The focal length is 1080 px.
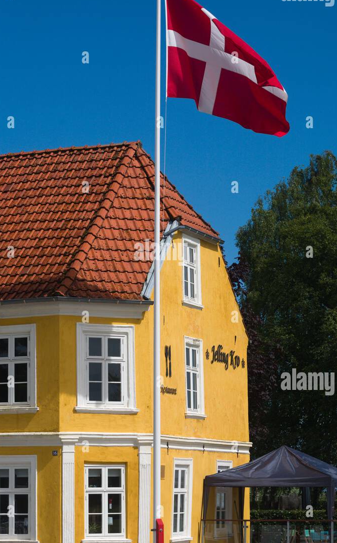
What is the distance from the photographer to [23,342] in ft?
91.4

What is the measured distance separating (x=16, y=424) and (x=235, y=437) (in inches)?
334

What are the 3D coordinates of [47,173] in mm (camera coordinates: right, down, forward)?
(-3631, -2944, 32549)

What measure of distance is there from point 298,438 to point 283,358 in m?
3.99

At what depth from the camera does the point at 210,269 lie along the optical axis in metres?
32.5

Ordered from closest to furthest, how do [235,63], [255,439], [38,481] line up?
1. [235,63]
2. [38,481]
3. [255,439]

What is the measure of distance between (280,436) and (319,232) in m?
9.72

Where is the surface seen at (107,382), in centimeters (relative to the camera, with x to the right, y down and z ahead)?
(-156, 282, 2756)

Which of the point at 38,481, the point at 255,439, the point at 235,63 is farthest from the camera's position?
the point at 255,439

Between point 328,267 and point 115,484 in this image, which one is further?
point 328,267

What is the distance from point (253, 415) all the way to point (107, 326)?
744 inches

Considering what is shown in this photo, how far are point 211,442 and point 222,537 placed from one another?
2.67 meters

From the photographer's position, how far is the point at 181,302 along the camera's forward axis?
99.1 feet

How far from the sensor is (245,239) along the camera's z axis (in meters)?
60.1

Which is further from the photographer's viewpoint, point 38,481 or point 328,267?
point 328,267

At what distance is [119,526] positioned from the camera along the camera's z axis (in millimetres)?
27061

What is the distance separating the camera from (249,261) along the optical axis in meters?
57.4

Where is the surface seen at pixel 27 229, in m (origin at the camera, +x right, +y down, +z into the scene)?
(-3.95, -1.19, 30.38)

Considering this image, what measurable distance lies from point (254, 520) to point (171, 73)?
13039mm

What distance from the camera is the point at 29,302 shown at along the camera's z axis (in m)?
27.4

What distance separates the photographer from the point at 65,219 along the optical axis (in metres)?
30.0

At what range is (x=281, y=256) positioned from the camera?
171 feet

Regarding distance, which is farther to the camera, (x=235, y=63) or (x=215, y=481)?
(x=215, y=481)
